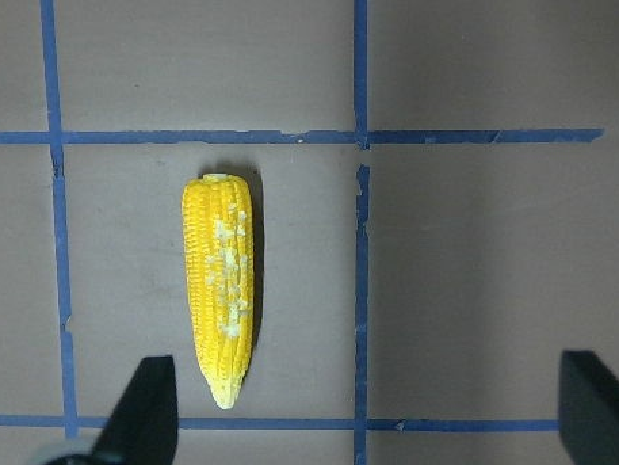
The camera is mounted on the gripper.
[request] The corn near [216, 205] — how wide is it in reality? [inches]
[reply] 1.9 in
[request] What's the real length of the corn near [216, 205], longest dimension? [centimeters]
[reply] 18.3 cm
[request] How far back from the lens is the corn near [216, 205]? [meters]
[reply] 0.449 m
